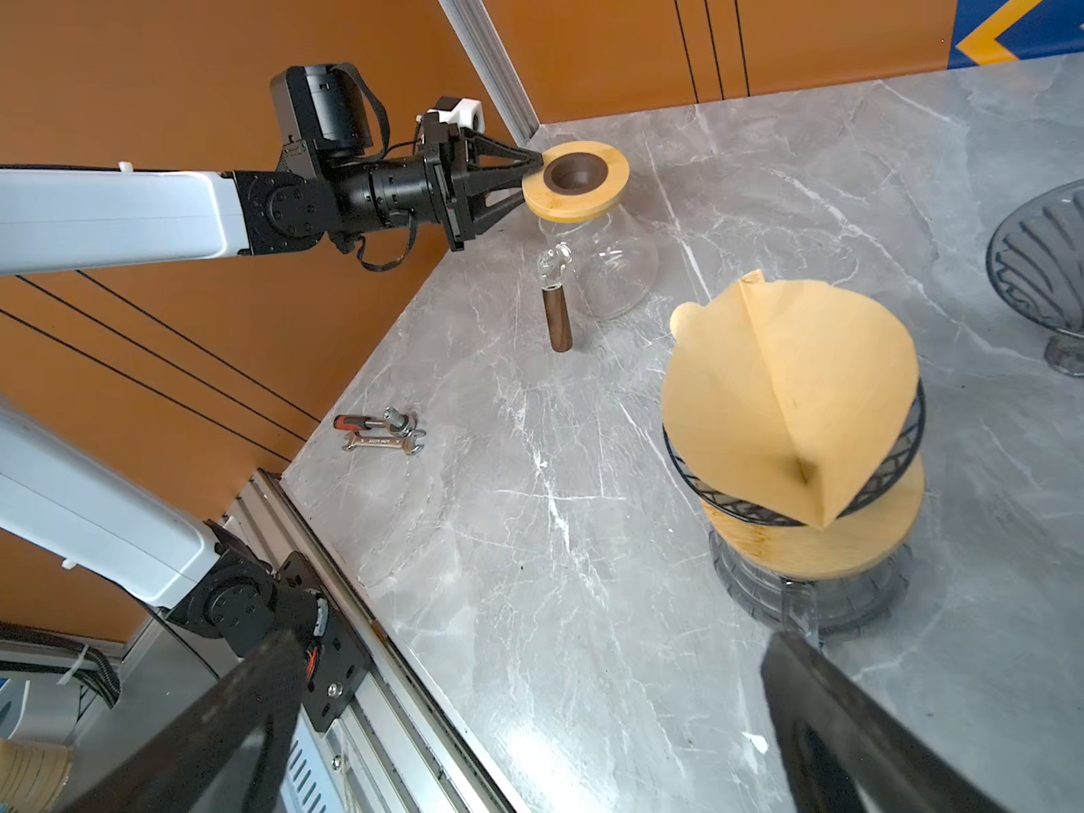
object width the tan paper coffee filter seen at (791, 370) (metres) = 0.089
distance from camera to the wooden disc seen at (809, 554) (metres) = 0.207
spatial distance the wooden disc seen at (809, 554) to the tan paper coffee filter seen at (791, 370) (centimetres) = 7.8
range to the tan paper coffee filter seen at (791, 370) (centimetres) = 20.8
